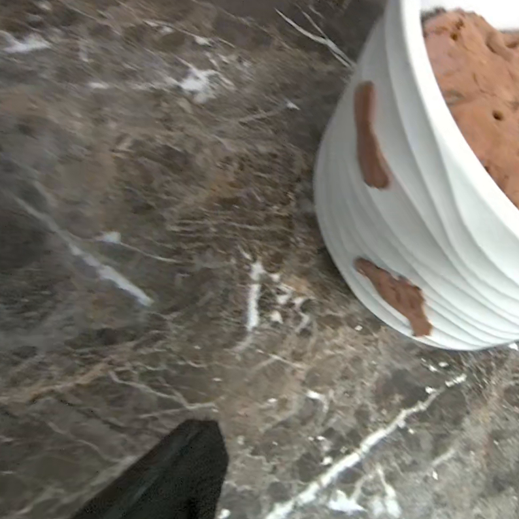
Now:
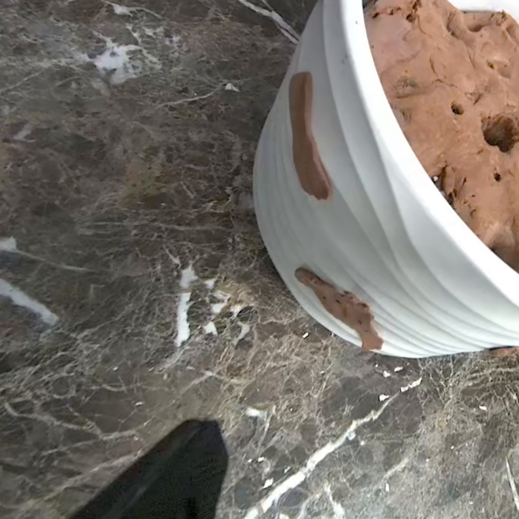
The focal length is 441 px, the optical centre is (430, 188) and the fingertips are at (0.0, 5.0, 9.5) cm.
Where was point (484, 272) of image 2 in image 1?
out of view
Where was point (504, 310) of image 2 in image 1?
out of view
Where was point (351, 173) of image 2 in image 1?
[411, 164]
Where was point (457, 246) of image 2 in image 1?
[507, 225]
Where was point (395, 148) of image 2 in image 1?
[451, 141]
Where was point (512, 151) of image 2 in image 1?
out of view
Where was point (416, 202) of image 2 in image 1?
[469, 187]
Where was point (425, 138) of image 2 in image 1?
[470, 139]
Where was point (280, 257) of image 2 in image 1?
[339, 251]
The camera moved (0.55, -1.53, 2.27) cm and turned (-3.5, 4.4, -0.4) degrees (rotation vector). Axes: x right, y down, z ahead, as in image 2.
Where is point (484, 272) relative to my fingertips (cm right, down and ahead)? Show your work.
Match in image 1: out of view, so can't triangulate
Depth by eye ≈ 13.3 cm
Right of the camera = (x - centre x) × depth / focal length = (484 - 430) × 13.3 / 441 = 1.6 cm
Down from the camera = (y - centre y) × depth / focal length = (272 - 188) × 13.3 / 441 = 2.5 cm
Offset = (right, down, depth) - fingertips = (1.6, 2.5, 13.3) - (0.0, 5.0, 9.5) = (1.6, -2.5, 3.8) cm
Is that point where the fingertips would close? no
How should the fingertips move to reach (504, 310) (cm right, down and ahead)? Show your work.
Match in image 1: out of view, so can't triangulate
Depth by eye ≈ 14.3 cm
Right of the camera ≈ 2.4 cm
Down from the camera ≈ 3.7 cm
Offset = (right, down, depth) - fingertips = (2.4, 3.7, 14.3) - (0.0, 5.0, 9.5) = (2.4, -1.3, 4.8) cm
Is that point where the fingertips would close? no
